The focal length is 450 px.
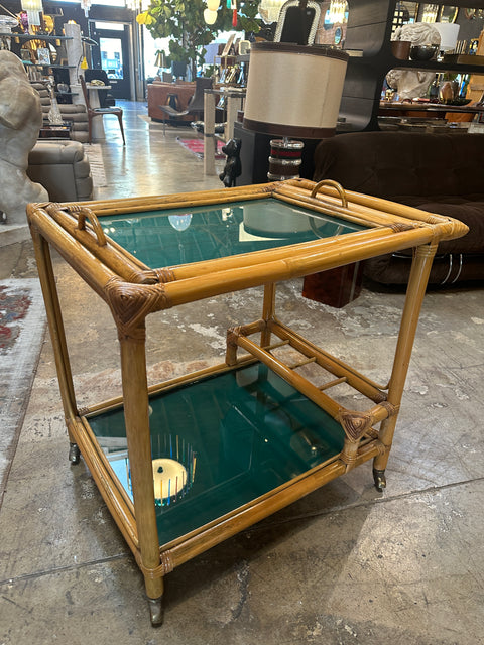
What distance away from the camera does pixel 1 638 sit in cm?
98

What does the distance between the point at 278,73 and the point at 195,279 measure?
4.17ft

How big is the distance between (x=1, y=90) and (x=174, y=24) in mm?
9393

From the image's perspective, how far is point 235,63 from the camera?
6.19 m

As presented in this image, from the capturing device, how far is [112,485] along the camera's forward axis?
1.15 meters

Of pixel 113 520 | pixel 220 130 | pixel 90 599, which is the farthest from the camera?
pixel 220 130

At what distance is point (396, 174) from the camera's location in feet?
9.88

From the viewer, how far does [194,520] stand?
1114mm

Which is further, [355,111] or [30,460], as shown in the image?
[355,111]

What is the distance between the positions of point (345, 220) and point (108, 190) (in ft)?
13.4

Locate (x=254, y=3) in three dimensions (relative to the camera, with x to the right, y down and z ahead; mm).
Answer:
(249, -6297, 8977)

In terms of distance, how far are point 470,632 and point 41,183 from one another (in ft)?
13.2

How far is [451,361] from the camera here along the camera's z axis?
2111 millimetres

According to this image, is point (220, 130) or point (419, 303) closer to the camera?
point (419, 303)

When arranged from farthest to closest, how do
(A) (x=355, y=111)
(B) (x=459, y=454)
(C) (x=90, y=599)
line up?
(A) (x=355, y=111) > (B) (x=459, y=454) > (C) (x=90, y=599)

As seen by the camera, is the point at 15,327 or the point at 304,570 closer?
the point at 304,570

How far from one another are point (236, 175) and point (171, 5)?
9572mm

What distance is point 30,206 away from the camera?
109cm

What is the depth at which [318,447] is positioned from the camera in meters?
1.37

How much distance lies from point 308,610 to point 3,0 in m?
17.7

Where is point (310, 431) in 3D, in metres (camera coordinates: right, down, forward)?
(0.21, 0.34, 1.43)

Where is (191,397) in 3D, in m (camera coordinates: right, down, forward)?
(-0.17, 0.25, 1.51)

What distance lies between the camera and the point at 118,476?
4.03 feet
